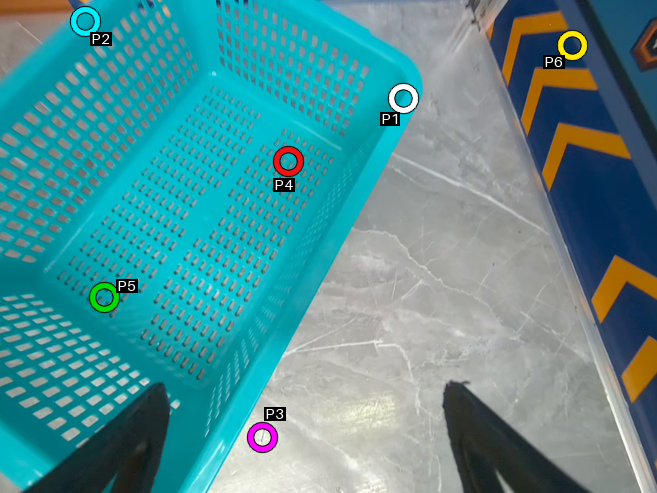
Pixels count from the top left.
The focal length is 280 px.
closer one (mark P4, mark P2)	mark P2
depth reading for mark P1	220 mm
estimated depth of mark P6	352 mm
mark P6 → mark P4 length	368 mm
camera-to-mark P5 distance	245 mm
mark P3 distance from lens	245 mm
